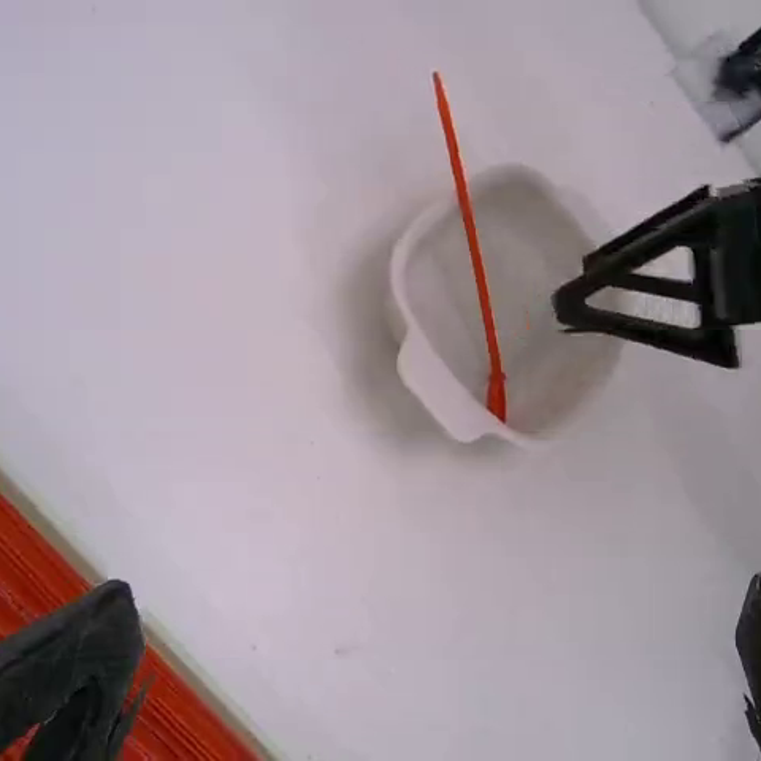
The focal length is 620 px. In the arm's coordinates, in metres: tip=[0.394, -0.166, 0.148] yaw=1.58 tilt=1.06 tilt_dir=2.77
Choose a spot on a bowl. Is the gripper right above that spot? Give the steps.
Bowl: at (422, 340)
Going straight down, the gripper lands at: (180, 668)
Offset right in the image ≈ 0.079 m
Offset up in the image ≈ 0.146 m
Image right, in the arm's axes = (cos(yaw), sin(yaw)) = (cos(1.58), sin(1.58)) = (-0.009, 1.000)
Image up, in the arm's axes = (-sin(yaw), cos(yaw)) = (-1.000, -0.009)
Move = offset right · image right + offset up · image up = 0.079 · (-0.009, 1.000) + 0.146 · (-1.000, -0.009) = (-0.147, 0.078) m
New position = tip + move = (0.394, -0.166) + (-0.147, 0.078) = (0.247, -0.088) m
Distance to move = √((-0.147)² + 0.078²) = 0.166 m
Lined up (within 0.02 m)? 0.166 ≥ 0.02, so no
